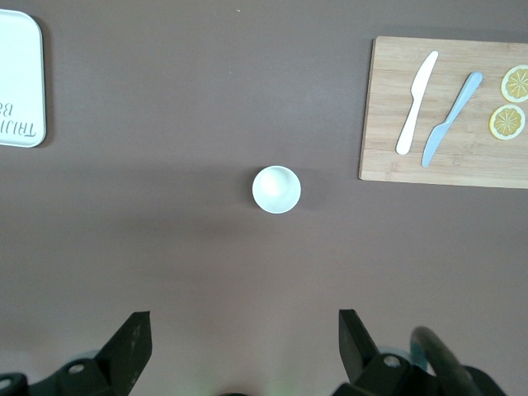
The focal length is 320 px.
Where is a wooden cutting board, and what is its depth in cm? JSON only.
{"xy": [470, 157], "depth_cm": 55.8}
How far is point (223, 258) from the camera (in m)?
0.611
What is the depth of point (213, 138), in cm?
56.5
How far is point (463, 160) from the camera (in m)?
0.559
